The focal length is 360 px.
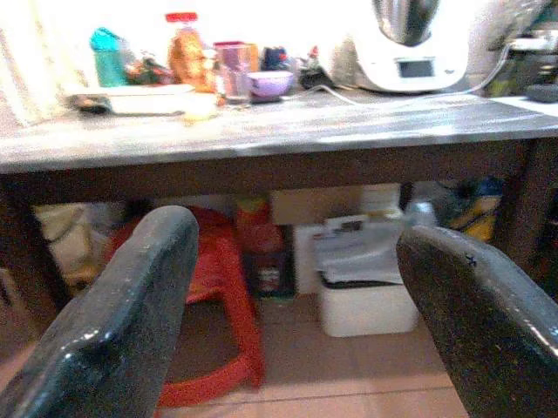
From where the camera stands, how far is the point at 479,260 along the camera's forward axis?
0.07 meters

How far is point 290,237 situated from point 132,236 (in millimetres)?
1131

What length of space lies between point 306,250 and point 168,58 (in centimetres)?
73.1

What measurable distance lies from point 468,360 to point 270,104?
88.5 centimetres

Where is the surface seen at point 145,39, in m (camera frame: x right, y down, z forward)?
(-0.426, -0.524, 1.098)

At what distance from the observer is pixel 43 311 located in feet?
2.48

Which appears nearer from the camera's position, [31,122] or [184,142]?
[184,142]

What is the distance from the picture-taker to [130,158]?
572 millimetres

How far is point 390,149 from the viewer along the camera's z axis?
589mm

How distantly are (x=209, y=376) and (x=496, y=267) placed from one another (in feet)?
2.96

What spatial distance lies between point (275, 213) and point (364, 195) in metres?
0.30

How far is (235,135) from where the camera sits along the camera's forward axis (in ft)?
2.11

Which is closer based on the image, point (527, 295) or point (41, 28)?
point (527, 295)

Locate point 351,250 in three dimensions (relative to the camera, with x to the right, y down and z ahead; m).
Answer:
(0.206, 0.125, 1.053)

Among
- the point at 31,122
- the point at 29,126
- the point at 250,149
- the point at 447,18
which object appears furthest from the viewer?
the point at 31,122

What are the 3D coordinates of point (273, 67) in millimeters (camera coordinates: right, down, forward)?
(-27, -430, 1084)

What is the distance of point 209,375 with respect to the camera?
2.799ft

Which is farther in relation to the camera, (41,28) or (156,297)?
(41,28)

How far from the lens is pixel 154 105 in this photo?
2.780ft

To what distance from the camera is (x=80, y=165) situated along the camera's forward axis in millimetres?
575

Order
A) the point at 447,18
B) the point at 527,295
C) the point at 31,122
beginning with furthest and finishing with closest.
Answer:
the point at 31,122
the point at 447,18
the point at 527,295

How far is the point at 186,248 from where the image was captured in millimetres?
91

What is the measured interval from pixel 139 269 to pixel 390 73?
97.0 centimetres
